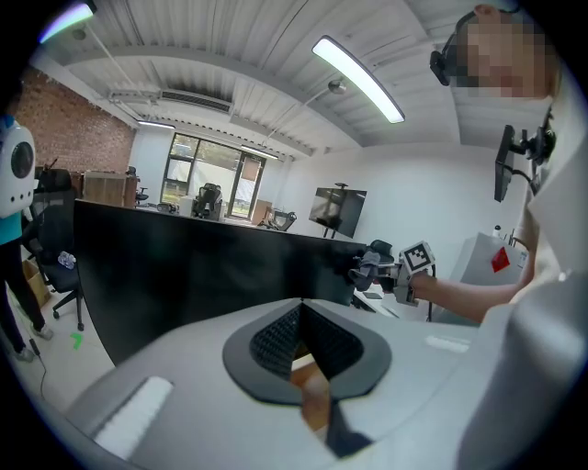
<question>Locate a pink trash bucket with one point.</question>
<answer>The camera can't see the pink trash bucket from here.</answer>
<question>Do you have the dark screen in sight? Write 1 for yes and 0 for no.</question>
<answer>1</answer>
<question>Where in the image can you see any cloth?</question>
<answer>(367, 269)</answer>
